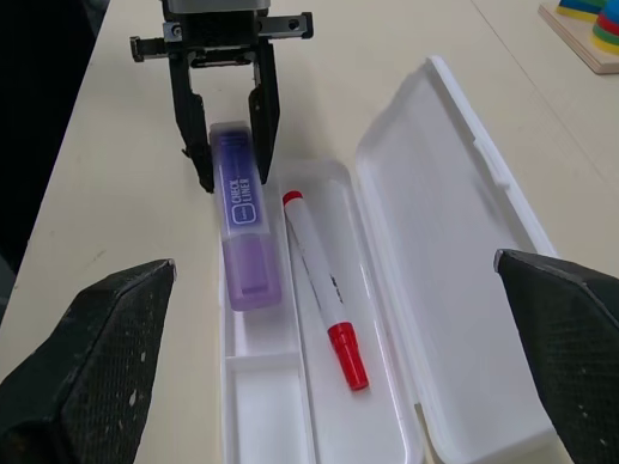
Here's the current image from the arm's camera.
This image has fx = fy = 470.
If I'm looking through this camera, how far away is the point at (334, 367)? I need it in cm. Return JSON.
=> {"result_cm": 24.0}
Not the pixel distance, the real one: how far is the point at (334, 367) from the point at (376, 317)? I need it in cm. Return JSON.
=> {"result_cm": 3.8}
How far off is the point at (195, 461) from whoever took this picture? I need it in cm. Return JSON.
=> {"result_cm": 20.9}
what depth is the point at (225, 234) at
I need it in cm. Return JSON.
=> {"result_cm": 24.2}
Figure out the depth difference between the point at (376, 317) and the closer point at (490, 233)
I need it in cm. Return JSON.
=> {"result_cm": 6.3}
